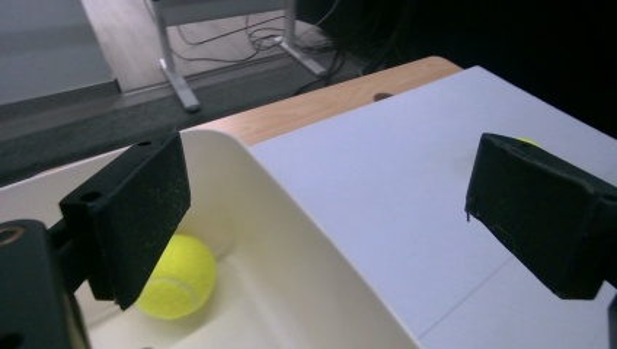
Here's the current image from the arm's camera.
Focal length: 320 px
From the spot at pixel (x=76, y=198), how far is the fuzzy yellow tennis ball near (x=176, y=278)?
~8.0 inches.
Depth of the spot at pixel (x=111, y=19) minus depth of the spot at pixel (x=411, y=240)?
~71.6 inches.
Camera-to-fuzzy yellow tennis ball near (x=176, y=278) range?
~9.5 inches.
the spot at pixel (x=147, y=63) further than 90 inches from cam
No.
So which is further, the spot at pixel (x=0, y=172) or the spot at pixel (x=76, y=198)?
The spot at pixel (x=0, y=172).
How far is the spot at pixel (x=411, y=240) to the spot at pixel (x=147, y=63)?
~76.6 inches.
